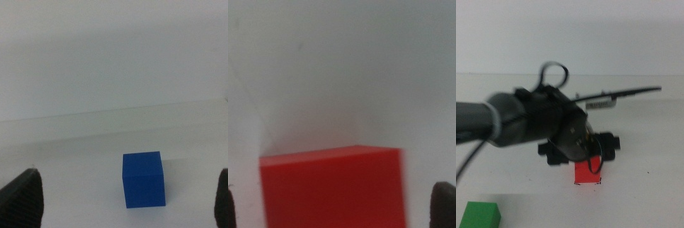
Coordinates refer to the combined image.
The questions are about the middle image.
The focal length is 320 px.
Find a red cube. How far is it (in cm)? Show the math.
Pixel: (336, 202)
Edge pixels: (265, 208), (403, 198)
Apparent size = √((403 − 265)² + (208 − 198)²) = 138 px
Actual size ≈ 5.4 cm
Distance from the camera = focal length × actual size / apparent size = 320 × 5.4 / 138 = 12.5 cm
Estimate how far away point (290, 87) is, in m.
0.162
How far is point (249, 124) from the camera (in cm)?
15.3
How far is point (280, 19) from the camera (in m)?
0.163
